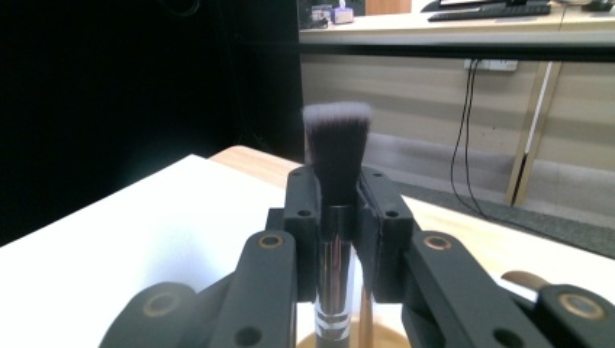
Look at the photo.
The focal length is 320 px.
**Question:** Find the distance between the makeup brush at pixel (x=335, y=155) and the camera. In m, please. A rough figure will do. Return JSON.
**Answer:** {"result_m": 0.08}

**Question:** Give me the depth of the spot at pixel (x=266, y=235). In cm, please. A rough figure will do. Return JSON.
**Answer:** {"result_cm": 7}

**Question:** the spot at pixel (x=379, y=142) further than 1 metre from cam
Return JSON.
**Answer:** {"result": true}

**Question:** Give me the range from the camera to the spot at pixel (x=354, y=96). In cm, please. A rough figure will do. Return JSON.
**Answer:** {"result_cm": 158}

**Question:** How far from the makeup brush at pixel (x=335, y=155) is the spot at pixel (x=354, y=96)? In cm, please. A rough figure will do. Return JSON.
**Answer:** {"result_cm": 156}

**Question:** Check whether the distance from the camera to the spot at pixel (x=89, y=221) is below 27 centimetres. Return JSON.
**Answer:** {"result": false}

